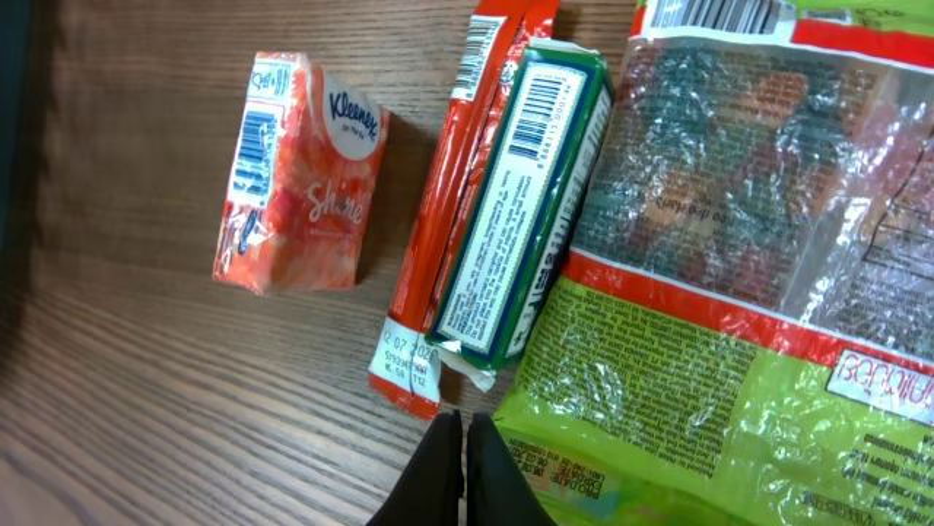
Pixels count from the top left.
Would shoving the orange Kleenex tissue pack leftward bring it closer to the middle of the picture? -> No
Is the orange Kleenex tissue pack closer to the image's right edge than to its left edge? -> No
